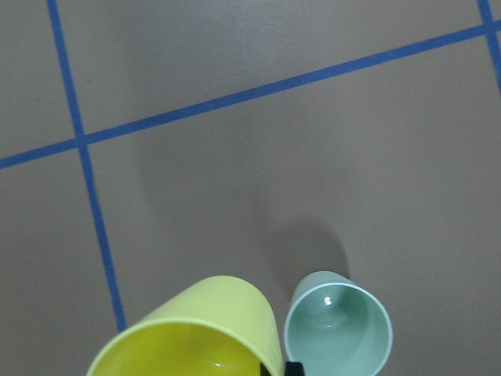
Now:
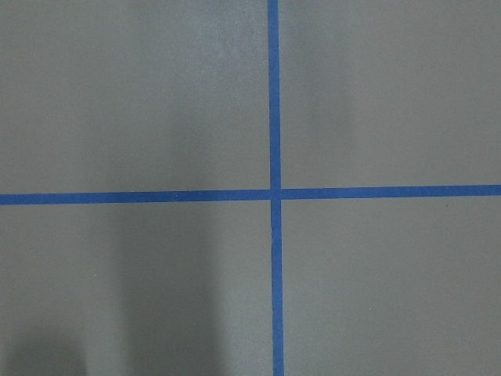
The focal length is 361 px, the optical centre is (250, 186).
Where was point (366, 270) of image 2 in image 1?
out of view
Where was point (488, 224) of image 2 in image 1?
out of view
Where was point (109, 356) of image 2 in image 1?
[360, 223]
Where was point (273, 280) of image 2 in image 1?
out of view
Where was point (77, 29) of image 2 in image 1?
out of view
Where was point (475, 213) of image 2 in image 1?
out of view
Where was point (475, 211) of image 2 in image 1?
out of view
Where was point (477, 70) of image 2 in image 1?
out of view
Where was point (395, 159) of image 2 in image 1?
out of view
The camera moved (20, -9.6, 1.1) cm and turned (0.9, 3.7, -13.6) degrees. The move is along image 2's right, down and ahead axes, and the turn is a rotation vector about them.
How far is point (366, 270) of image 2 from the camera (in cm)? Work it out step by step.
In image 1: out of view, so can't triangulate
Depth by eye ~ 33.4 cm
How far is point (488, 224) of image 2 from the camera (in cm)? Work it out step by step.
In image 1: out of view, so can't triangulate
Depth by eye ~ 33.4 cm
